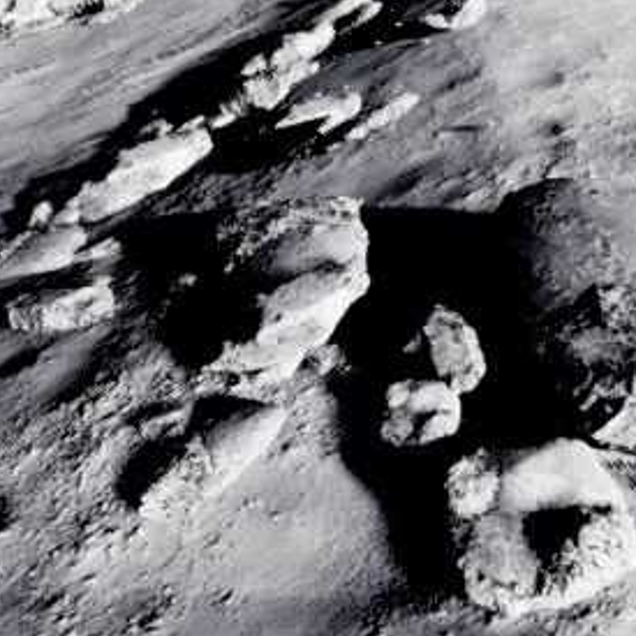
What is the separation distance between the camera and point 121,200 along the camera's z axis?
896 cm

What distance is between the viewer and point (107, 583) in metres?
4.17

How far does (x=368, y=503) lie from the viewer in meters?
4.41

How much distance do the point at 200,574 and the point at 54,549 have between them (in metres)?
1.02

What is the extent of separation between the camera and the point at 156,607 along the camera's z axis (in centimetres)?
401

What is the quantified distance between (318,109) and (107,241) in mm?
2995

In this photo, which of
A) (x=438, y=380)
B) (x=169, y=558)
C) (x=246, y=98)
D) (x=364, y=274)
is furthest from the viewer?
(x=246, y=98)

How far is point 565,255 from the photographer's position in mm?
4916

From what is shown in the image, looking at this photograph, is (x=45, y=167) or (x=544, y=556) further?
(x=45, y=167)

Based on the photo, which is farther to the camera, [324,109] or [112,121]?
[112,121]

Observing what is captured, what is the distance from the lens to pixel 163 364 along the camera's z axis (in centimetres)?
565

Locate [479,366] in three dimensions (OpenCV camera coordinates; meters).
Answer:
(0.95, 0.31, 4.77)

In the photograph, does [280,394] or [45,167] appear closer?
[280,394]

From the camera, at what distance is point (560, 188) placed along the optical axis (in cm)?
542

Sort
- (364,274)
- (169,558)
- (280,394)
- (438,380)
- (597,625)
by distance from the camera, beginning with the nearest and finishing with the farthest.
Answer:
(597,625), (169,558), (438,380), (280,394), (364,274)

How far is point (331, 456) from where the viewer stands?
4715mm

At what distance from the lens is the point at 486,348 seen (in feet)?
17.3

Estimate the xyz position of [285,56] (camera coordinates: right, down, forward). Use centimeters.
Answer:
(-59, -395, 1178)

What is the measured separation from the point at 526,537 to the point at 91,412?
312 cm

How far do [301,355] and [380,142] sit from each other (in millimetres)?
3812

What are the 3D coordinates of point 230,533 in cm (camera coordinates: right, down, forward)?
(-54, 130, 435)

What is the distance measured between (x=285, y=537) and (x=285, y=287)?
2.01 meters

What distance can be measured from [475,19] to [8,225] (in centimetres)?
705
